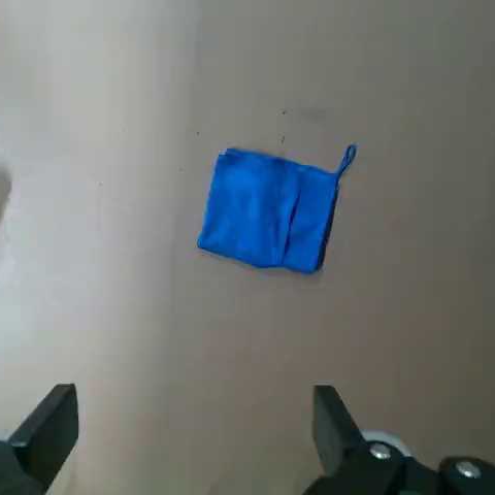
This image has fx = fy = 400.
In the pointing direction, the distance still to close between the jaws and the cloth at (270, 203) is 40.1 centimeters.
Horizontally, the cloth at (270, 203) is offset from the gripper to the right.
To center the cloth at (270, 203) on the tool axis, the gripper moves 7.6 centimeters right and 7.1 centimeters up.
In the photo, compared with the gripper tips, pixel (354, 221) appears higher.
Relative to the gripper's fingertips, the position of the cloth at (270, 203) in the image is higher.
